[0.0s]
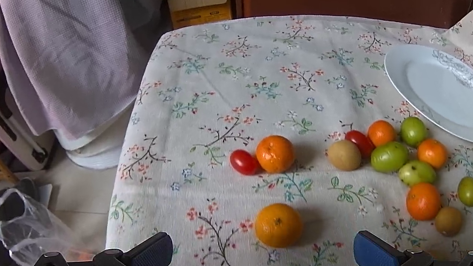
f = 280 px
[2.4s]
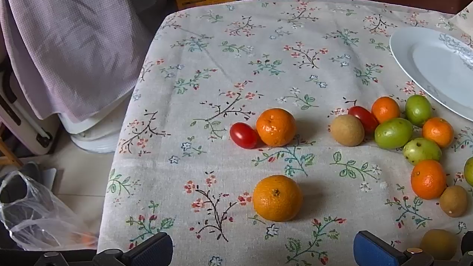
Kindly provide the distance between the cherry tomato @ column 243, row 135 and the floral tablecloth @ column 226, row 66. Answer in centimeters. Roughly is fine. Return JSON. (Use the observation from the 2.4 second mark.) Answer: {"result_cm": 12}
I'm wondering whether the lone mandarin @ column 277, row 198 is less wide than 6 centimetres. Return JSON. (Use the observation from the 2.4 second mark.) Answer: {"result": true}
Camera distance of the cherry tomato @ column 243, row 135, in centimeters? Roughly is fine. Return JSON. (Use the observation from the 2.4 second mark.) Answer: {"result_cm": 23}
